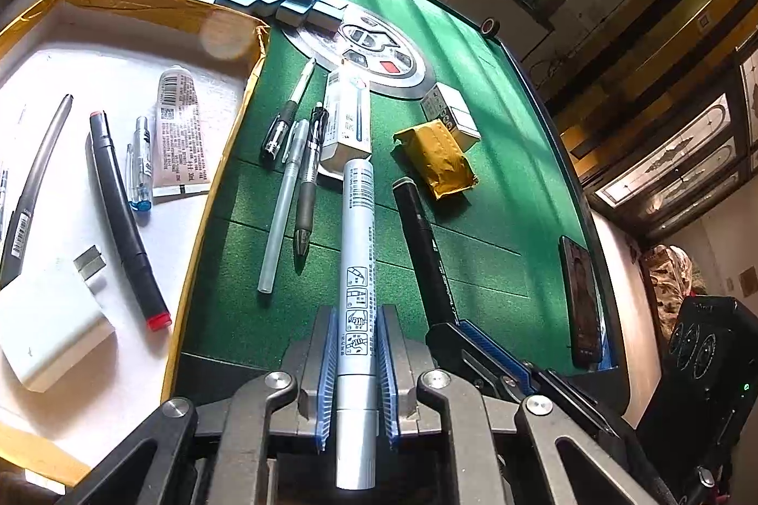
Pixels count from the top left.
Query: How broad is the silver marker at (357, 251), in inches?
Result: 0.5 inches
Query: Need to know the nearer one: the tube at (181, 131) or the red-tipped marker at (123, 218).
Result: the red-tipped marker
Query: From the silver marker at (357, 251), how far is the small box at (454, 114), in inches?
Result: 10.0 inches
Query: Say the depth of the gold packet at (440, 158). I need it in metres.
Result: 0.295 metres
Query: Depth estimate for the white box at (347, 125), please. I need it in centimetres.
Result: 26.6 centimetres
